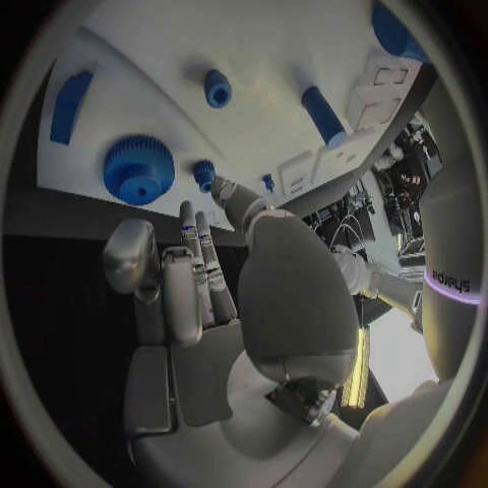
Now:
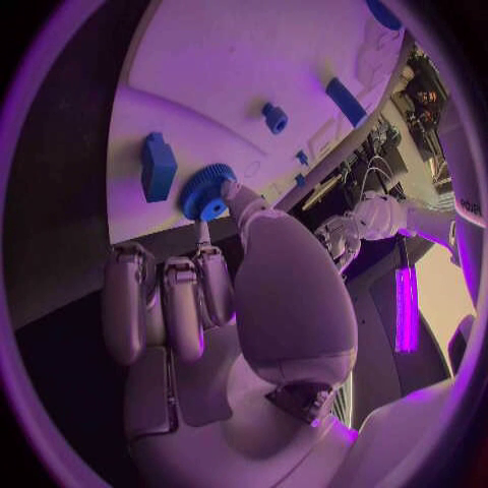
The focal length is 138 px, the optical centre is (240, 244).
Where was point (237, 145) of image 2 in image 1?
[180, 124]
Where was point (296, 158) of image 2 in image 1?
[262, 180]
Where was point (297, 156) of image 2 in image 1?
[263, 178]
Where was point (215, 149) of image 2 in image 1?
[150, 118]
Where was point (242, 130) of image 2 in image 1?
[179, 98]
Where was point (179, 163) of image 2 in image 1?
[106, 117]
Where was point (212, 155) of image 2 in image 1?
[147, 124]
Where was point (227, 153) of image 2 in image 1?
[166, 129]
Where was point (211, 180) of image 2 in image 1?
[138, 153]
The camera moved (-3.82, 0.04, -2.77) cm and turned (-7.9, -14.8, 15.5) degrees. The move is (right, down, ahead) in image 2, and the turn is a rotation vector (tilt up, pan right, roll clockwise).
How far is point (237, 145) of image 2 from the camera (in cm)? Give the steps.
In image 1: (180, 124)
Lens distortion: too large to triangulate
Depth by eye ≈ 10.8 cm
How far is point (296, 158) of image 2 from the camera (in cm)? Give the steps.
In image 1: (262, 180)
Lens distortion: too large to triangulate
Depth by eye ≈ 20.2 cm
